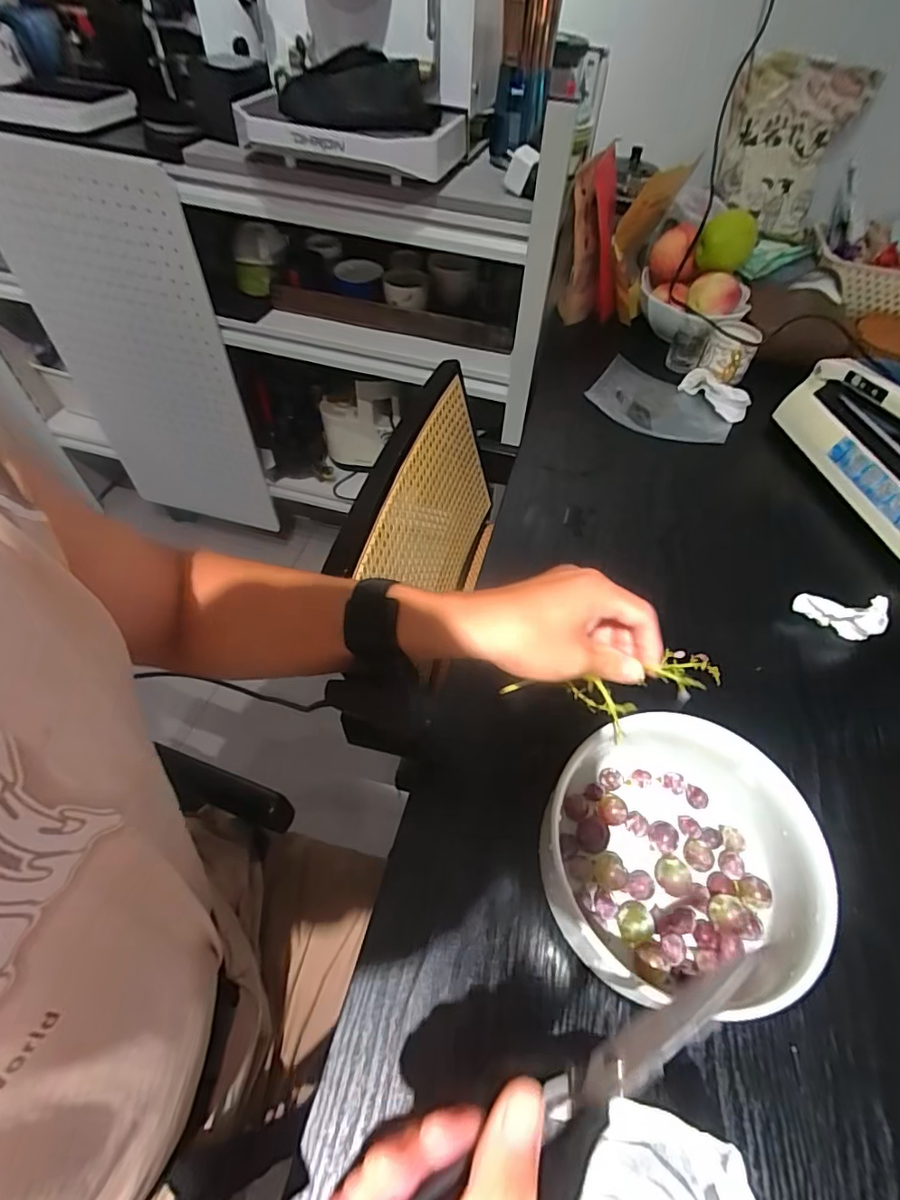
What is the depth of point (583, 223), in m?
0.808
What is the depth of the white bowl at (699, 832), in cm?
36.6
